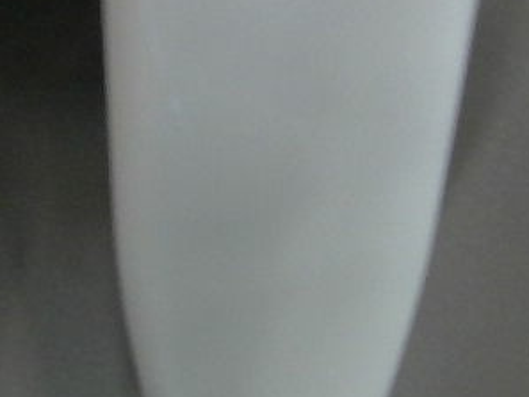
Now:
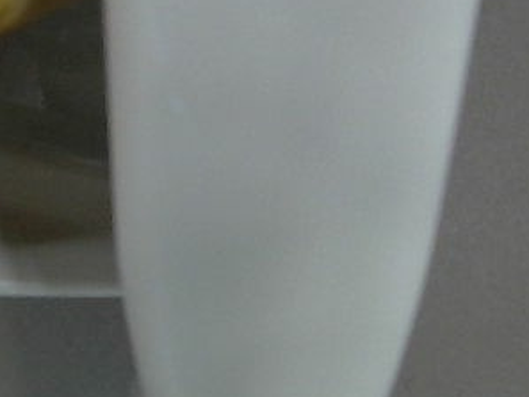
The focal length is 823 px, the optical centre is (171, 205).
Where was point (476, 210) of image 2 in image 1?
[56, 284]
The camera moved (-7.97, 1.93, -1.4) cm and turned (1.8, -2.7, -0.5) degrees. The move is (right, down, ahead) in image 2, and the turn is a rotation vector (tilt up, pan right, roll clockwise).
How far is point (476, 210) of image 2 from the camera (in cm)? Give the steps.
Match in image 1: (56, 284)
Lens distortion: small
With the camera's turn undone = (56, 284) rotated by (-1.8, 2.7, 0.5) degrees = (94, 309)
Shift in x = 94 − 476 = -382 px
Pixels from centre = 94 − 171 = -77 px
Depth = (focal length × move right − pixels from centre × move ahead) ÷ shift = (823 × (-7.97) − (-77) × (-1.4)) ÷ (-382) = (-6559.31 − 107.8) ÷ (-382) = -6667.11 ÷ (-382) = 17.5 cm
